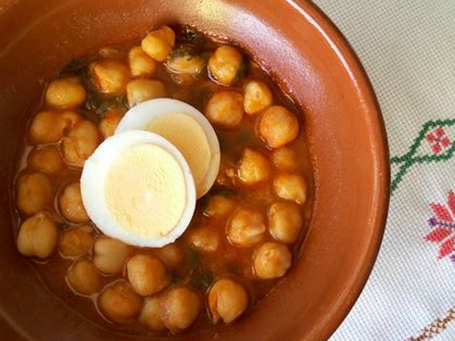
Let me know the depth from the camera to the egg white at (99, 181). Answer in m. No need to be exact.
Around 0.34 m.
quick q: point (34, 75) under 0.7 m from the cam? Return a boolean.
True
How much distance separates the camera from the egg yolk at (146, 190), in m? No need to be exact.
Around 0.35 m.
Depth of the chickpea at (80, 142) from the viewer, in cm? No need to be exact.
Around 35 cm.
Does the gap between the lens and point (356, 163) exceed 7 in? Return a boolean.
True
